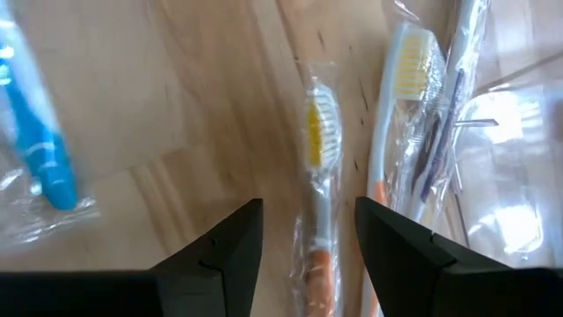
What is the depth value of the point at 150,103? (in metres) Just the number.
0.099

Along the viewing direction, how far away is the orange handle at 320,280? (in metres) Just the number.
0.124

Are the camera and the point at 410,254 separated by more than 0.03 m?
yes

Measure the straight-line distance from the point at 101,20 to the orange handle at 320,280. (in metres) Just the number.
0.127

